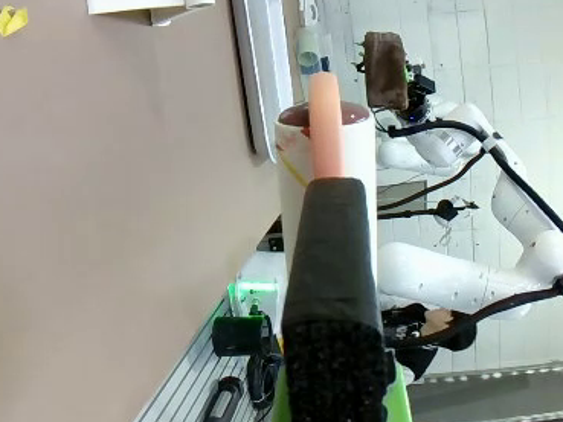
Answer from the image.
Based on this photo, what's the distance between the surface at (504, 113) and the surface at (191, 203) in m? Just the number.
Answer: 3.56
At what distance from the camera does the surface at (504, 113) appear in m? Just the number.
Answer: 3.69
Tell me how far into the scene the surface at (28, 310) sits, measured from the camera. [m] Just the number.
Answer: 0.33
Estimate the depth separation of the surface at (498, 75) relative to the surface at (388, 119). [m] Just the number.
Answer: 2.36
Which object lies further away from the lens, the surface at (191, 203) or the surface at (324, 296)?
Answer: surface at (191, 203)
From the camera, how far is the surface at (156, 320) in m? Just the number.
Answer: 0.51
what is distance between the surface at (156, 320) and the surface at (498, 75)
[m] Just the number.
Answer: 3.69
